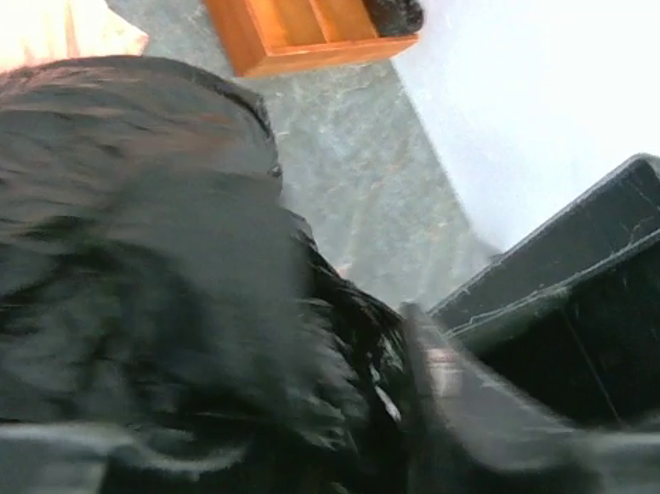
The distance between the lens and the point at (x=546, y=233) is 0.165 m.
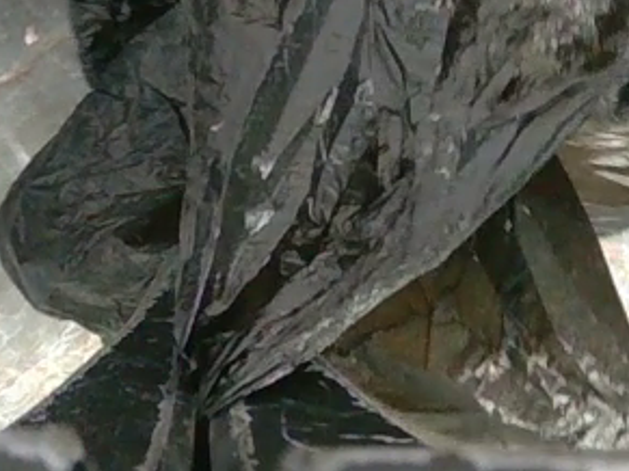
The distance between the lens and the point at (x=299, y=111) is 0.128 m.
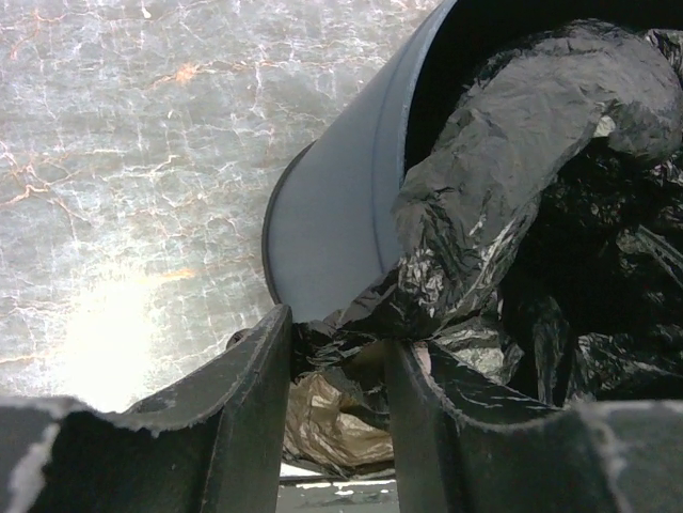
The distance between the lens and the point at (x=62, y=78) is 0.358 m.
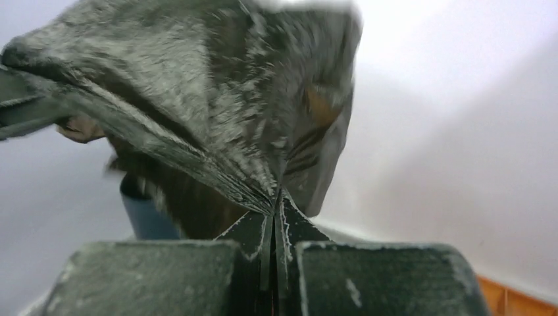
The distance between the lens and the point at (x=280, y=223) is 0.095 m.
